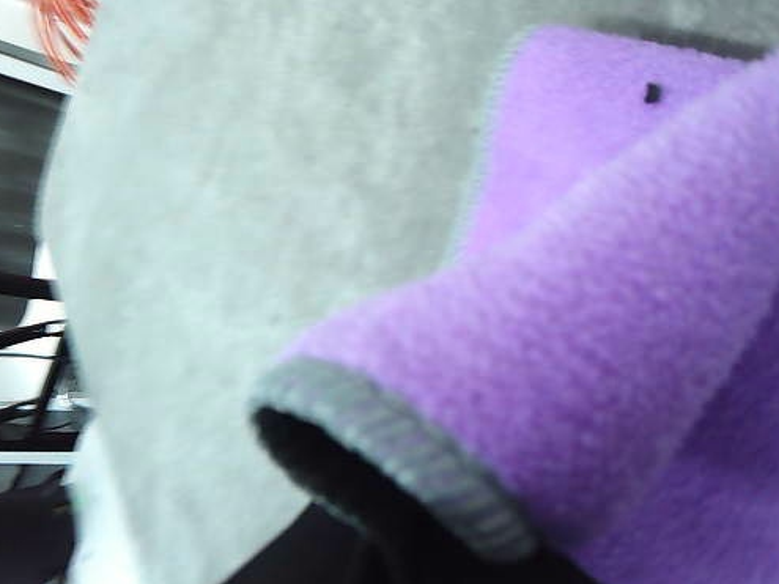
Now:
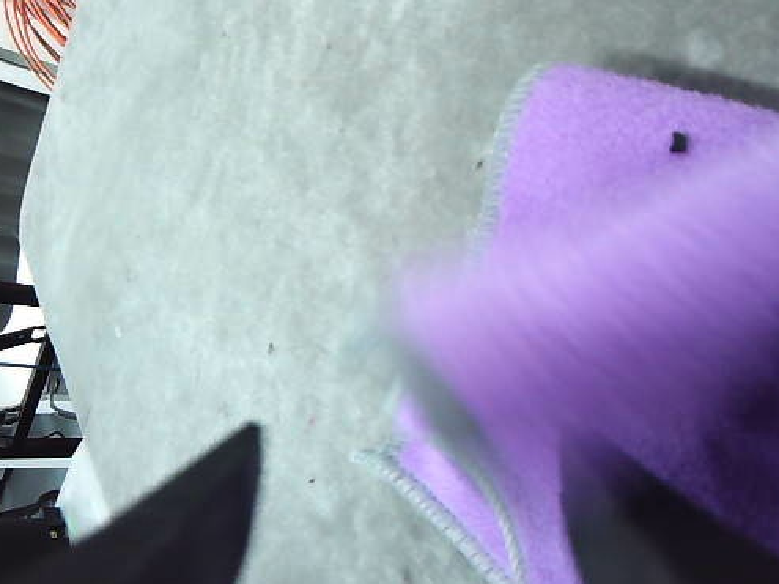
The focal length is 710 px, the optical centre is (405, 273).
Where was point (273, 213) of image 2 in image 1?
[279, 188]
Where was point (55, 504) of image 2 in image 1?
[62, 482]
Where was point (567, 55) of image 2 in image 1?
[559, 23]
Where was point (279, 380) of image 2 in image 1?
[281, 347]
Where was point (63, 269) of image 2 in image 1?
[79, 257]
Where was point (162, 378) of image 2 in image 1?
[171, 353]
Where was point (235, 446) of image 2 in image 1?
on the gripper
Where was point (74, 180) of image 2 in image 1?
[93, 167]
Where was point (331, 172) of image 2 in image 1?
[335, 146]
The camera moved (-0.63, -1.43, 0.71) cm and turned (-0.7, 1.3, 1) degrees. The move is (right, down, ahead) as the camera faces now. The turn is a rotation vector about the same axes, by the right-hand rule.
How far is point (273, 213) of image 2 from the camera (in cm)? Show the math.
Same point in image 1: (279, 188)
Lens distortion: small
Without the rotation = (279, 188) rotated by (0.7, -1.3, -1) degrees = (261, 181)
Disparity in y = 181 - 213 = -32 px
Pixels from centre = 181 - 273 = -92 px
Depth = (focal length × move down - pixels from centre × move ahead) / disparity = (710 × (-1.43) - (-92) × 0.71) / (-32) = (-1015.3 - (-65.32)) / (-32) = -949.98 / (-32) = 29.7 cm
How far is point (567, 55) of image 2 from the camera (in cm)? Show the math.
Same point in image 1: (559, 23)
Lens distortion: small
Without the rotation = (559, 23) rotated by (0.7, -1.3, -1) degrees = (538, 12)
Disparity in y = 12 - 55 = -43 px
Pixels from centre = 12 - 273 = -261 px
Depth = (focal length × move down - pixels from centre × move ahead) / disparity = (710 × (-1.43) - (-261) × 0.71) / (-43) = (-1015.3 - (-185.31)) / (-43) = -829.99 / (-43) = 19.3 cm
